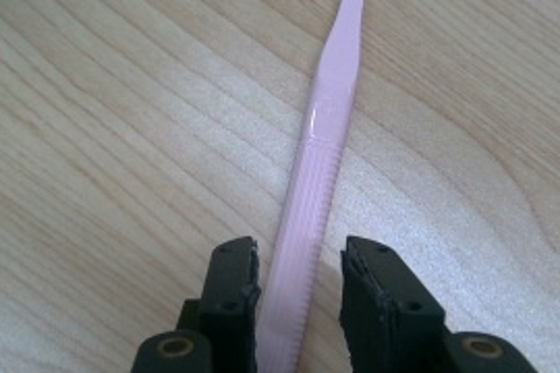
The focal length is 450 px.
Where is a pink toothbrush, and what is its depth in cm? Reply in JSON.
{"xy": [281, 326], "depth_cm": 12.6}
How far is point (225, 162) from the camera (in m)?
0.13
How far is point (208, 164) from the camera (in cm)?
13.4
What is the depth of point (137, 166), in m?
0.14
